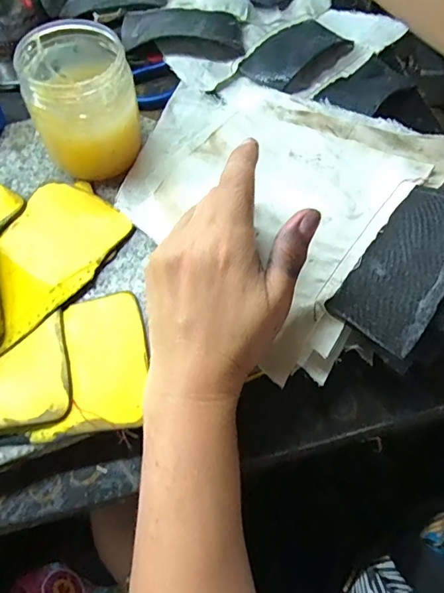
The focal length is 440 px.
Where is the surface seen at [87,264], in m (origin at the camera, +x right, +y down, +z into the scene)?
(-0.093, -0.022, 0.309)

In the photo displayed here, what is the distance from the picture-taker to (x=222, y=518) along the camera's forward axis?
0.234m

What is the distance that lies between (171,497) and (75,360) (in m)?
0.107

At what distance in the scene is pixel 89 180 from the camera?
1.135 feet

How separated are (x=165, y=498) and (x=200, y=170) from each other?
0.741 feet

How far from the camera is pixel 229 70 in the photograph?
16.67 inches

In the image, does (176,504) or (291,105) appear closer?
(176,504)

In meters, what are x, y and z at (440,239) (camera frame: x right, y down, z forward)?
(0.134, -0.035, 0.272)

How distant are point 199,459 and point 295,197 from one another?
0.631 feet

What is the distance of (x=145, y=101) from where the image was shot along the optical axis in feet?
1.370

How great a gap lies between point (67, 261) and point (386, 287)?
21.1cm

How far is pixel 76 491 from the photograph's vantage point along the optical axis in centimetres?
26.9

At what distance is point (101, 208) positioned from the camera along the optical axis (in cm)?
33.1

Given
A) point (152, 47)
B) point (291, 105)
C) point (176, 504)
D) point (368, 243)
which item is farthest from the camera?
point (152, 47)

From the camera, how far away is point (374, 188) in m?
0.316

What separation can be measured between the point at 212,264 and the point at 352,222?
0.395 ft

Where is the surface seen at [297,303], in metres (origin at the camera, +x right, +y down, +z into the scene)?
(0.049, 0.004, 0.286)

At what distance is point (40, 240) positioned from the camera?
0.313 metres

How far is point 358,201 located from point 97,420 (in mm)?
225

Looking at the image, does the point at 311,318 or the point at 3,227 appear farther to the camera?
the point at 3,227

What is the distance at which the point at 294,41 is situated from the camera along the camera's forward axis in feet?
1.414

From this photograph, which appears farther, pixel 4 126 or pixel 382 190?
pixel 4 126

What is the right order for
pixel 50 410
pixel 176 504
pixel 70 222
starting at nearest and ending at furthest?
1. pixel 176 504
2. pixel 50 410
3. pixel 70 222
